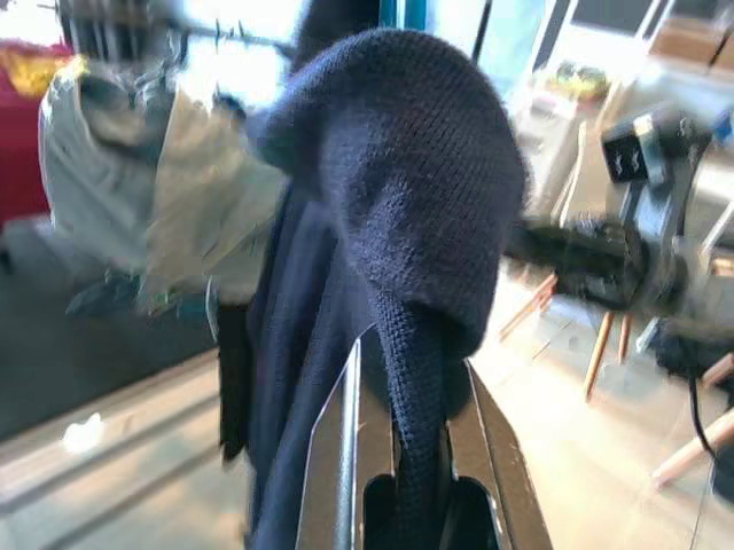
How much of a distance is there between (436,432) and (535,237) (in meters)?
0.223

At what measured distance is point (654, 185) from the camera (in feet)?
0.992

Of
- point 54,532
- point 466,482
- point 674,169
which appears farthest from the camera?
point 54,532

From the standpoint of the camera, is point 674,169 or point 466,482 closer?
point 466,482

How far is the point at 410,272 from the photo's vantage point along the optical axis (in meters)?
0.072

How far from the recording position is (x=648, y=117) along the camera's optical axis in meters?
0.292

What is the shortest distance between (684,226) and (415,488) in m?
0.320

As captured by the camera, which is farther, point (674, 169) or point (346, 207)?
point (674, 169)

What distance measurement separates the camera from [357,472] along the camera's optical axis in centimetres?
6.3

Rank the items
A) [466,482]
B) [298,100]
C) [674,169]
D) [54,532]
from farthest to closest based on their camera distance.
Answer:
[54,532] → [674,169] → [298,100] → [466,482]

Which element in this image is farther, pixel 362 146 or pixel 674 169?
pixel 674 169

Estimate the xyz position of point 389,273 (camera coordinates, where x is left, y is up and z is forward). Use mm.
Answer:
(-3, 0, 73)

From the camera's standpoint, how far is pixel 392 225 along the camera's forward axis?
0.242ft

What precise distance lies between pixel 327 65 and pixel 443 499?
7.2 centimetres

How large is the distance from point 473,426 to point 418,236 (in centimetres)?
3.0

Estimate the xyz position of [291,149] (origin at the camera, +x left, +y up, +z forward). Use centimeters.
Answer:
(1.7, 2.5, 9.6)

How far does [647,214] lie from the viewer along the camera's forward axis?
0.309 m

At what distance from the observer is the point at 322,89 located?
0.269ft

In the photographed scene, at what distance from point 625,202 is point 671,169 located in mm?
35

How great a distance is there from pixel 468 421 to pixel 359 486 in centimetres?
1.9

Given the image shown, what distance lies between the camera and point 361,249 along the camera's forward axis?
7.7 cm

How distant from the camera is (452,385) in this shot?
0.248 feet

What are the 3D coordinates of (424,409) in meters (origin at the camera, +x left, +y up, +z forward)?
(-0.008, -0.021, 0.071)
